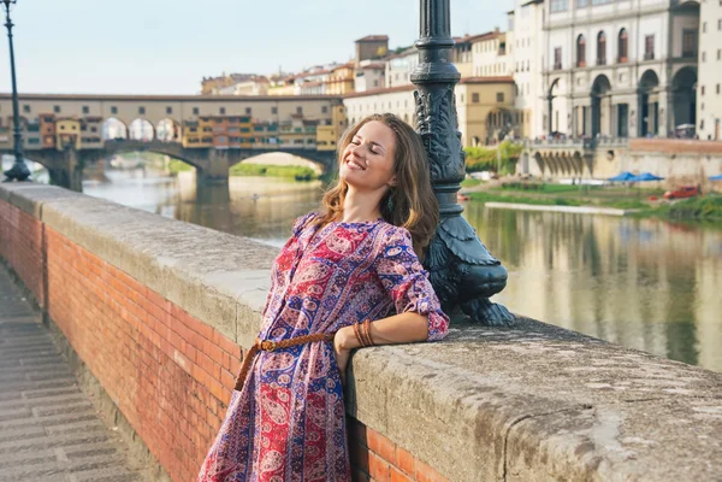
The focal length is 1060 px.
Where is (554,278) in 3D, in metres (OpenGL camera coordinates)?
(3.95, -0.77, -21.62)

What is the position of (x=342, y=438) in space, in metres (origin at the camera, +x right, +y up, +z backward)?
(-0.03, -0.36, -1.94)

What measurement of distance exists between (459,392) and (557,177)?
1644 inches

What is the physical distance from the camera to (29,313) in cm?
684

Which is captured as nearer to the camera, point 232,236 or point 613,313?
point 232,236

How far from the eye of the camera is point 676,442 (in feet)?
4.46

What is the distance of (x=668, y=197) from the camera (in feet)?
108

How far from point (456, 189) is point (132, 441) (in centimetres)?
190

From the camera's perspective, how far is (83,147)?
4691 cm

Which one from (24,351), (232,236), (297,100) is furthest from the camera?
(297,100)

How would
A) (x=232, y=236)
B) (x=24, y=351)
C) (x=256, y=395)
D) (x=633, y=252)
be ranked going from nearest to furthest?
(x=256, y=395) < (x=232, y=236) < (x=24, y=351) < (x=633, y=252)

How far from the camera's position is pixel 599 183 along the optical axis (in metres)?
38.6

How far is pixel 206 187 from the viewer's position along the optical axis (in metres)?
47.8

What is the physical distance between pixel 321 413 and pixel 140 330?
1.92 m

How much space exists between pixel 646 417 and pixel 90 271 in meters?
3.60

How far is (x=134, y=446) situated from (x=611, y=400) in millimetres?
2590

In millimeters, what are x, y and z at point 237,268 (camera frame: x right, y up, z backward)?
(-359, -79, -3078)

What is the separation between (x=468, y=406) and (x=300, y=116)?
51760mm

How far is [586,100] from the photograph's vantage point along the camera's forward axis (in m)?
45.1

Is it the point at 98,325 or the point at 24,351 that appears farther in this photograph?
the point at 24,351

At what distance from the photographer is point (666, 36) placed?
3997 cm

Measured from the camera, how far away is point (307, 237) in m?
2.06

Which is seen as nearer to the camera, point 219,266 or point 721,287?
point 219,266
